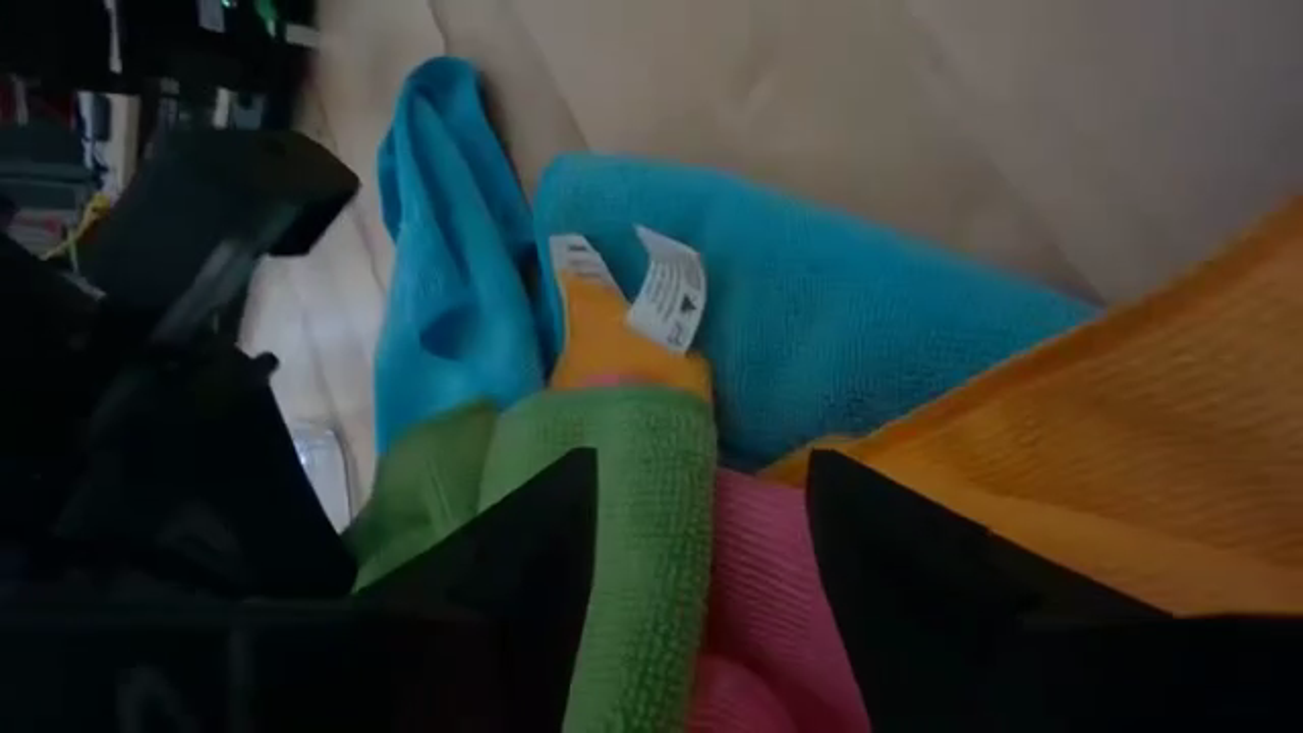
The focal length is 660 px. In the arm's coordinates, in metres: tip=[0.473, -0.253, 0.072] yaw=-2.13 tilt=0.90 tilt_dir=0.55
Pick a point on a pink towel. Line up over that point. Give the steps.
Pink towel: pixel (764, 611)
Where the gripper would land: (911, 455)
Offset right in the image ~ -0.001 m
Offset up in the image ~ -0.024 m
Image right, in the arm's axes = (cos(yaw), sin(yaw)) = (cos(-2.13), sin(-2.13)) = (-0.531, -0.848)
Image up, in the arm's axes = (-sin(yaw), cos(yaw)) = (0.848, -0.531)
Move = offset right * image right + offset up * image up = -0.001 * (-0.531, -0.848) + (-0.024) * (0.848, -0.531) = (-0.020, 0.014) m
Goal = tip + move = (0.473, -0.253) + (-0.020, 0.014) = (0.453, -0.239) m
Distance to move = sqrt((-0.020)**2 + 0.014**2) = 0.024 m
Lined up already (within 0.02 m)? 0.024 >= 0.02, so no
